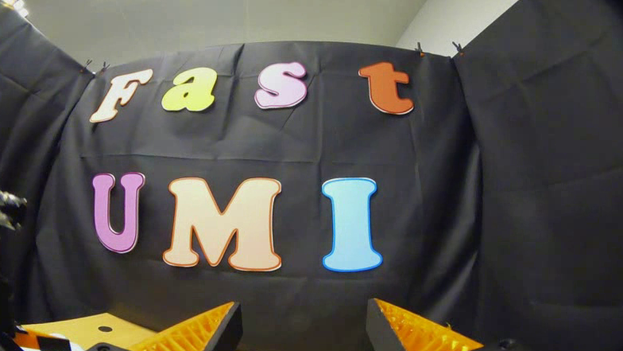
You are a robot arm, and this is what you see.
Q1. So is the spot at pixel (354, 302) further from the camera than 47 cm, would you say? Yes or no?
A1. Yes.

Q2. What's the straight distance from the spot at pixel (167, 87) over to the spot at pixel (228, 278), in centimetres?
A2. 88.2 cm.

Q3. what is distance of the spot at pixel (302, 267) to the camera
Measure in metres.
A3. 0.686 m.

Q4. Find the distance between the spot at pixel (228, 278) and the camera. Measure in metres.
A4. 0.658 m.

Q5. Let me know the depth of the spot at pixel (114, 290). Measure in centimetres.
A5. 61.6 cm.

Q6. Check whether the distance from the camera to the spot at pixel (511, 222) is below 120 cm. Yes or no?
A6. Yes.

